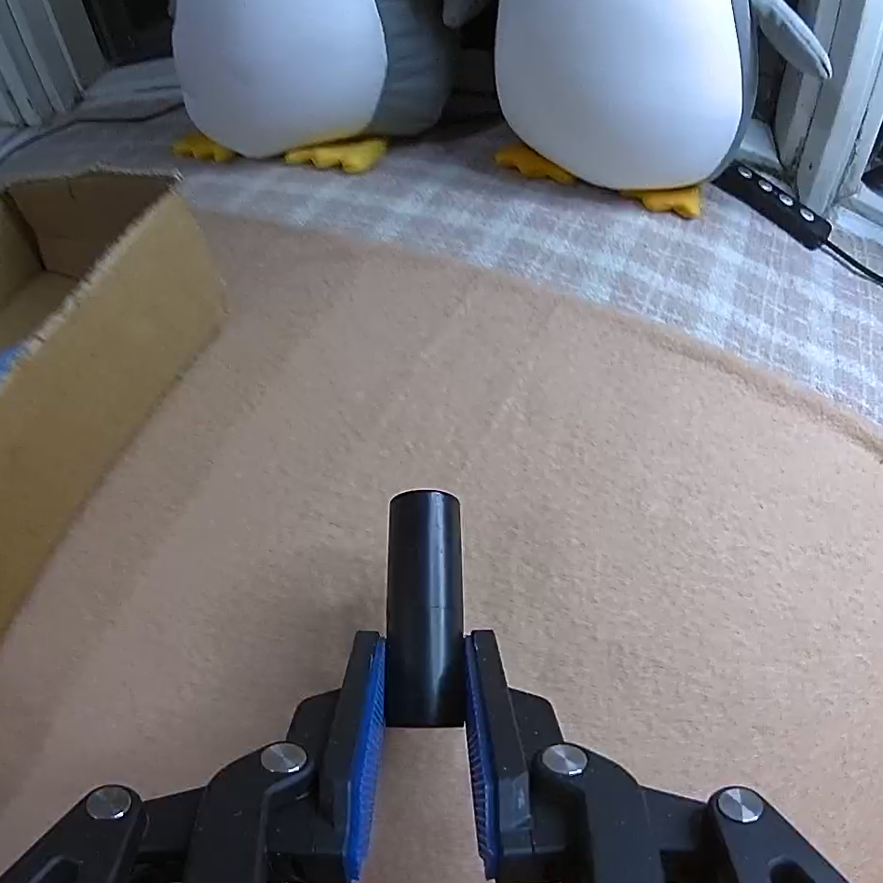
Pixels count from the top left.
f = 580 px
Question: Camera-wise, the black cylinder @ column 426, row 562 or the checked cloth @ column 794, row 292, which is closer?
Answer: The black cylinder

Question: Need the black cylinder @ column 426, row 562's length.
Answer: ~0.05m

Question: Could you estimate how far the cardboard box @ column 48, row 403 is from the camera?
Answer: ~0.14m

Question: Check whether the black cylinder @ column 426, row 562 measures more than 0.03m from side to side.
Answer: Nope

